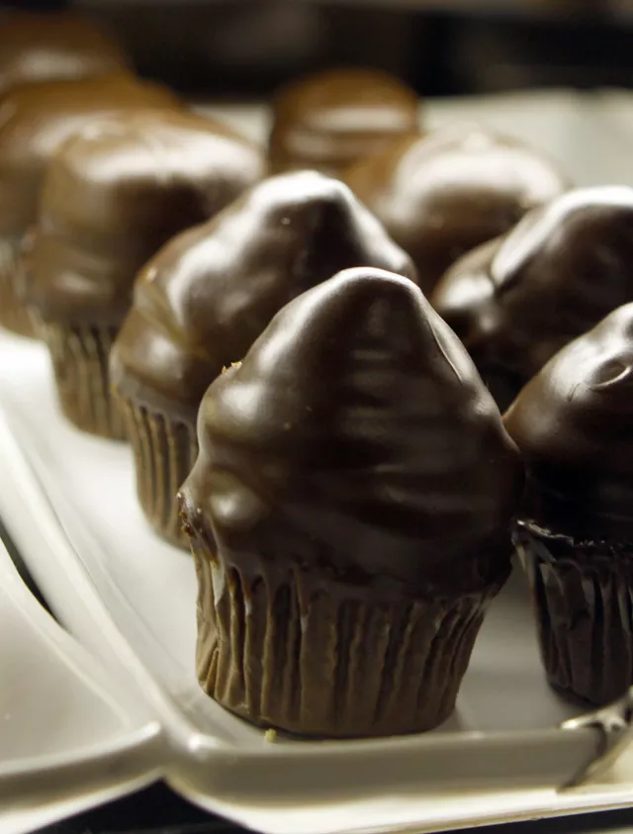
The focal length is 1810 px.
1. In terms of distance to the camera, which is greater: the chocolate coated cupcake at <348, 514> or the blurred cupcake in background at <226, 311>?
the blurred cupcake in background
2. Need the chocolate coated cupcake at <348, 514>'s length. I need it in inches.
3.4 inches
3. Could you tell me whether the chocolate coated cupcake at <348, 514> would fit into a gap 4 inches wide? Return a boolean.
true
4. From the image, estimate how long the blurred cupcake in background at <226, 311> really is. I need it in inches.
3.2 inches
